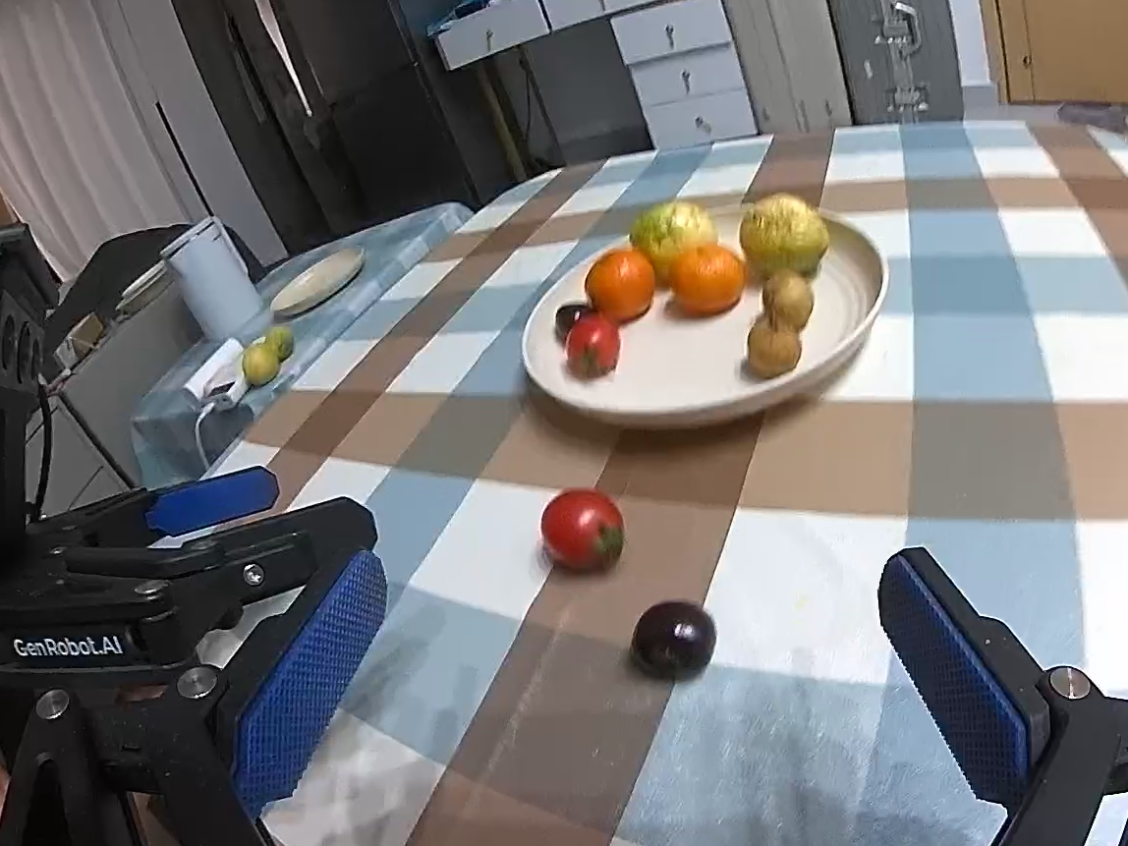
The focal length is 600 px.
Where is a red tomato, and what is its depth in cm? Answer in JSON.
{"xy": [585, 531], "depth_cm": 21.1}
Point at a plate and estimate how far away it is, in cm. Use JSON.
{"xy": [322, 278], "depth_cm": 94.9}
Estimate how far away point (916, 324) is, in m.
0.278
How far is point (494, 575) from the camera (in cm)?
23.6
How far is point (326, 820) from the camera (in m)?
0.157
